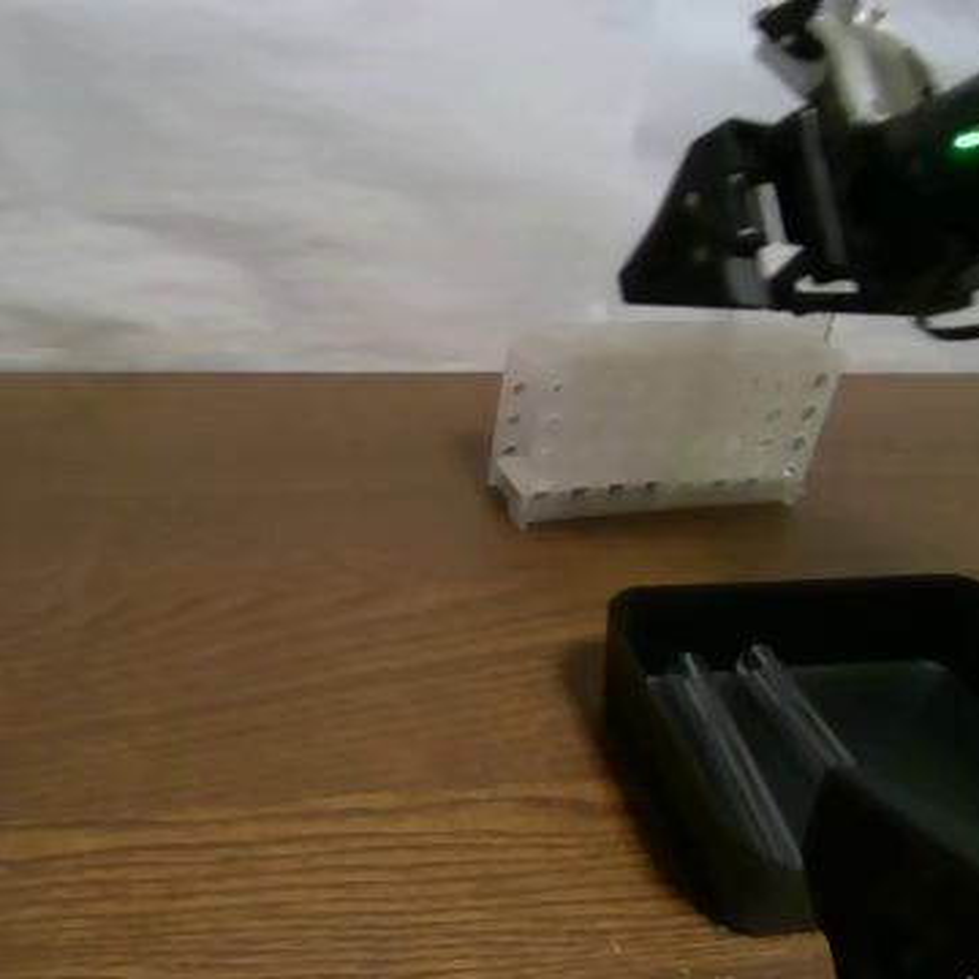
What's the approach distance from the fingertips to the black rectangular plastic tray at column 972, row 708 in centimetres?
Around 22.7 cm.

tcp to the white perforated plastic rack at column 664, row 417 along the approach axis, how far
(Unit: centimetres)
Around 37.1 cm.

how much do we shift the wrist sideways to center the fingers on the black rectangular plastic tray
(Unit: centimetres)
Right by 24.8 cm.

left or right for the white perforated plastic rack
Right.

